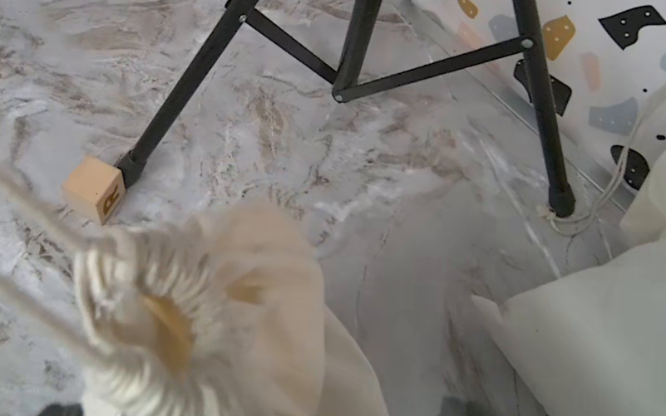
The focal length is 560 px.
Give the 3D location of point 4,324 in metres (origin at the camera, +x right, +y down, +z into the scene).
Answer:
(-0.212, 0.069, 0.350)

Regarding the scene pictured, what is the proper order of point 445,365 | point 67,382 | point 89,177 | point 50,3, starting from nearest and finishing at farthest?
point 67,382 → point 89,177 → point 445,365 → point 50,3

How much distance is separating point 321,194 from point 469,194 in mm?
119

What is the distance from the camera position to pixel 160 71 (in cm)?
46.2

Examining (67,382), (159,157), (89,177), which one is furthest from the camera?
(159,157)

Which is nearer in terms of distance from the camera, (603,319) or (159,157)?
(603,319)

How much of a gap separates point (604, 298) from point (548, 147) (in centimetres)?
10.9

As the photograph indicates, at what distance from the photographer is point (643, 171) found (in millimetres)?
502

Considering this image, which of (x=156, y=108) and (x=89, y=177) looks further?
(x=156, y=108)

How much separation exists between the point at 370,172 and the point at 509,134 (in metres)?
0.134

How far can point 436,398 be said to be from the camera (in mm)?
387

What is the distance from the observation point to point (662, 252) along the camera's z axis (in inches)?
14.14

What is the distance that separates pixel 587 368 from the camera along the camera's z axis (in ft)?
1.139

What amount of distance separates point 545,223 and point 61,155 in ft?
1.245

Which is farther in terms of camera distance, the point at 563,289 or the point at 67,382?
the point at 563,289

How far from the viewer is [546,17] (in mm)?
493

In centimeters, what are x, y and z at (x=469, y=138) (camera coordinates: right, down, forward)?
(11.3, -5.8, 48.9)

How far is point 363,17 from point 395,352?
21.4 cm

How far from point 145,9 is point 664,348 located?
45.4 centimetres

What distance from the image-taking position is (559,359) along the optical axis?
0.356m

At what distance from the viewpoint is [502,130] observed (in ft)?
1.642

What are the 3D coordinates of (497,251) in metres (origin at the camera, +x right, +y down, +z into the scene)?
(0.119, 0.026, 0.444)

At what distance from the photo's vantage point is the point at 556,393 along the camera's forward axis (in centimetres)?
36.1
